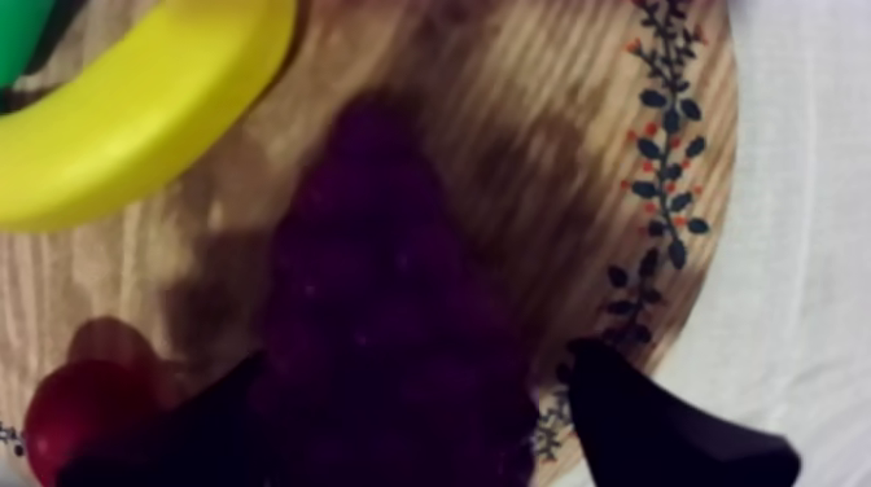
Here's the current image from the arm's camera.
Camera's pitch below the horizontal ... 70°
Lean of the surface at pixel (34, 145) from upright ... 77°
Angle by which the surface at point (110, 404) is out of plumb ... 12°
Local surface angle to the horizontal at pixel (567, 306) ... 8°
